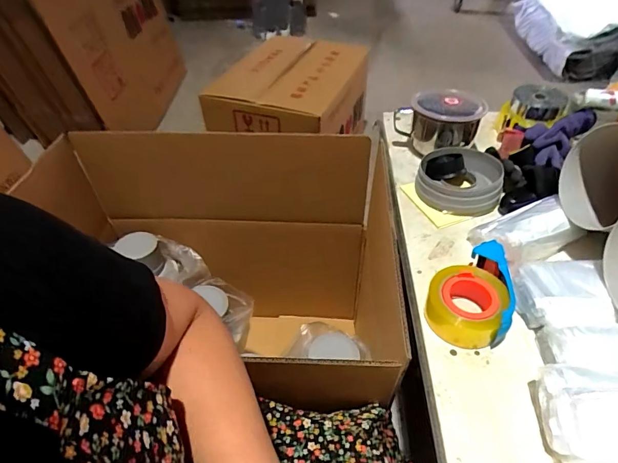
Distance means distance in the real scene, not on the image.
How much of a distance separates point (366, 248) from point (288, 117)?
601mm

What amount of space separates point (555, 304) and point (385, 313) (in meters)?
0.621

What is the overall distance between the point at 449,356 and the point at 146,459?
0.414m

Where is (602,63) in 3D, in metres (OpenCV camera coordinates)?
(1.452, -0.830, 1.990)

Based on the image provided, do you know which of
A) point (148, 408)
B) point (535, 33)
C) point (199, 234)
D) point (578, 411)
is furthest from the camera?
point (535, 33)

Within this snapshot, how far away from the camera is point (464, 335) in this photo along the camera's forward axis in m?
0.544

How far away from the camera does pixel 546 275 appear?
0.553 m

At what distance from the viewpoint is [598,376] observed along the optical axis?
463 mm

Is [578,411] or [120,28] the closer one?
[578,411]

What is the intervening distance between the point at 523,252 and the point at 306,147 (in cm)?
43.9

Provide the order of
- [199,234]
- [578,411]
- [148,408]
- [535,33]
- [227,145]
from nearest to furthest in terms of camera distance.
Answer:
[148,408]
[578,411]
[227,145]
[199,234]
[535,33]

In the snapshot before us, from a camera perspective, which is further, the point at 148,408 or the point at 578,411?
the point at 578,411

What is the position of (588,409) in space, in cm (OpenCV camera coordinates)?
(30.0, 19.1, 43.2)

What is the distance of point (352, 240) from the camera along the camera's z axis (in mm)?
1000

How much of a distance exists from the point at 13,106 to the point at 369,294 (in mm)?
1977

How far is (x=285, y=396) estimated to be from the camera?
0.527 metres

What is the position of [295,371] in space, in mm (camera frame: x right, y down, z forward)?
(-16, 168, 485)

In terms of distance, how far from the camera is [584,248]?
67.0 cm

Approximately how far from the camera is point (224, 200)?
0.955 metres

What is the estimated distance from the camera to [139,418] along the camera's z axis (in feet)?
0.844

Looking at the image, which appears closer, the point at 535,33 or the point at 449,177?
the point at 449,177

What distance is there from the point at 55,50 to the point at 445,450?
207.3 centimetres

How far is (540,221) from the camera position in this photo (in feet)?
2.076
